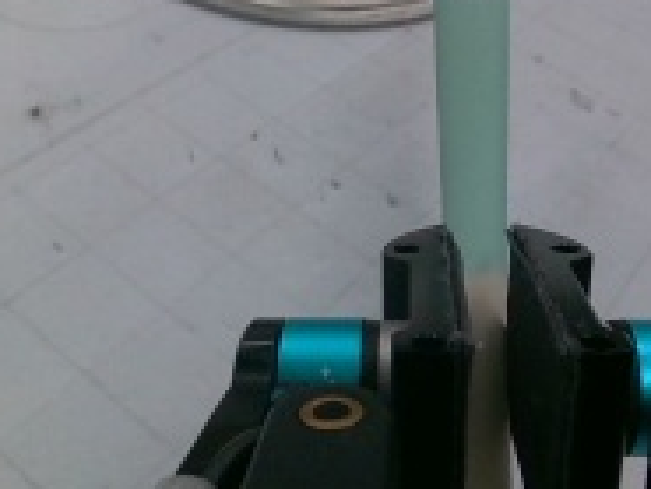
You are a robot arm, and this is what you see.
(1) How far off is the spot at (617,311) from the spot at (174,209), in centimeters? A rough figure will do.
Solution: 10
(2) Of the spot at (195,409) and the spot at (202,54), which sits deeper in the scene?
Solution: spot at (202,54)
(3) Does the spot at (174,209) lie beyond 7.6 centimetres of the camera? Yes or no?
Solution: Yes.
(4) Which is closest to the camera between the spot at (617,311) and the spot at (262,381)?
Solution: spot at (262,381)
(5) How far is the spot at (255,103) from where the picture was taken, in centimeters? A rough figure will do.
Solution: 21
